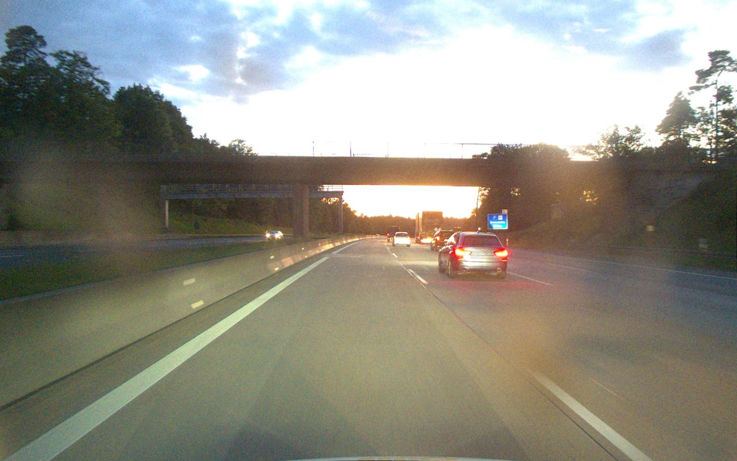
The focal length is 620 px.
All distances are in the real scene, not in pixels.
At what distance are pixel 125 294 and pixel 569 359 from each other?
18.9 feet

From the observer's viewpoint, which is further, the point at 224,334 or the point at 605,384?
the point at 224,334

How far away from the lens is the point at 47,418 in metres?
4.83

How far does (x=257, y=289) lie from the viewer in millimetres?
15013

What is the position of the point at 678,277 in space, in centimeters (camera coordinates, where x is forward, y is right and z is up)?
(2105, 1032, -164)

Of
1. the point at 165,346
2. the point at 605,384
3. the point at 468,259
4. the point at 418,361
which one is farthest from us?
the point at 468,259

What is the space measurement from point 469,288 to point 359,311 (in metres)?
5.33

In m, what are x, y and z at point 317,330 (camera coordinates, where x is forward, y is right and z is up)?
(9.15, -0.84, -1.46)

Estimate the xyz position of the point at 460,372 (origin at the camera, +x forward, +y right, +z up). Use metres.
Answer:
(6.63, 0.92, -1.48)

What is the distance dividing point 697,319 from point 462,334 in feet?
15.9

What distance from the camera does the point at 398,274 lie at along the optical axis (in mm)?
20699

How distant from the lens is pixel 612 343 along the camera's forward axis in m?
8.40

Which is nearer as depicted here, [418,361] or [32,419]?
[32,419]

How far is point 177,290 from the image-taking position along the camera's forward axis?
34.7 feet

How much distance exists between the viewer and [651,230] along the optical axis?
37.7 metres

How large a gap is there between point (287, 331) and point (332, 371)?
2.72 metres

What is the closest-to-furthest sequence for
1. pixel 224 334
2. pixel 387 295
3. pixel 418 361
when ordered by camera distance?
pixel 418 361
pixel 224 334
pixel 387 295

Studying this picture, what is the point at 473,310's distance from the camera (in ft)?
38.0

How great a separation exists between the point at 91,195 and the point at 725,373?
261 feet

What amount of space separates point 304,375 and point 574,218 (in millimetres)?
66552

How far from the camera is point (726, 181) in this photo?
4156 cm

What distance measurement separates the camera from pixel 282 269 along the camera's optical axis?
2243 cm

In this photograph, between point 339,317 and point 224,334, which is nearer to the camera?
point 224,334
